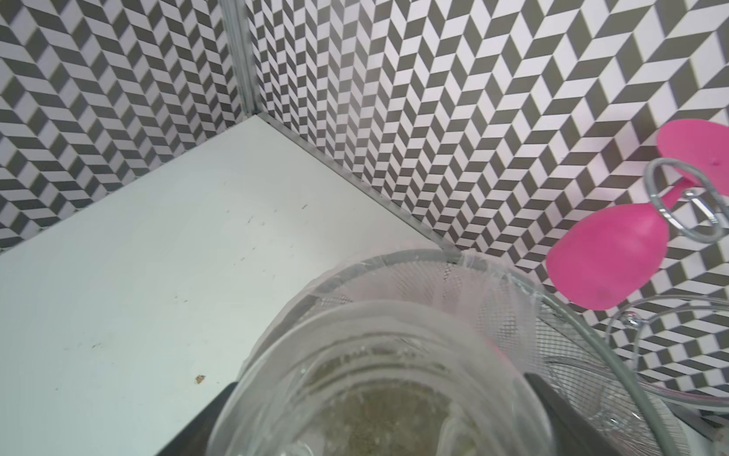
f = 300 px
**Question:** What's the camera's distance to the surface at x=14, y=275? Round it.
**Answer:** 38cm

**Question:** As seen in the photo, which lies farther from the camera: the surface at x=162, y=145 or the surface at x=106, y=389?
**Answer:** the surface at x=162, y=145

**Question:** is the camera less than 20cm away from the surface at x=306, y=41
**Answer:** no

**Question:** Which is closest to the camera between the surface at x=108, y=410 and the surface at x=118, y=308?
**Answer:** the surface at x=108, y=410

